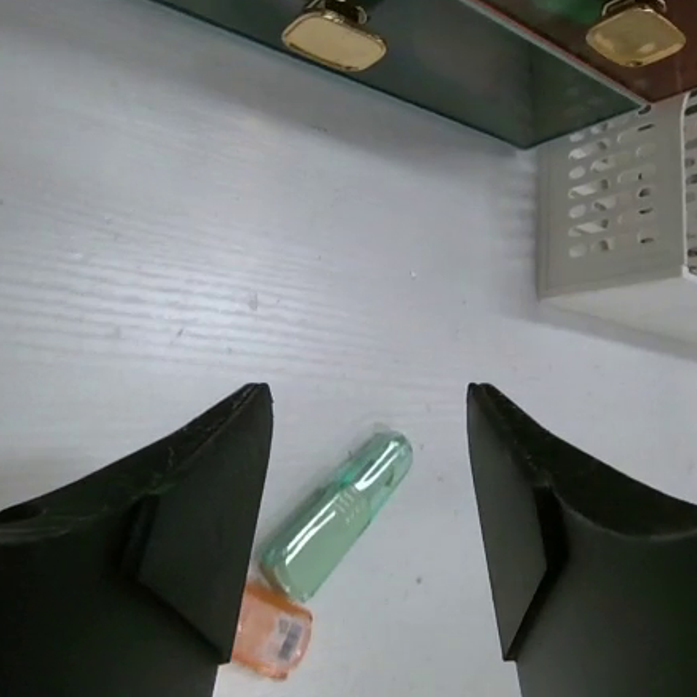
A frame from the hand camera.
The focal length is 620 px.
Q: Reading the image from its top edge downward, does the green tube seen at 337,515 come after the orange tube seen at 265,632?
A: No.
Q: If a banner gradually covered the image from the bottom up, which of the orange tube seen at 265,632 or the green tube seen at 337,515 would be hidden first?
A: The orange tube.
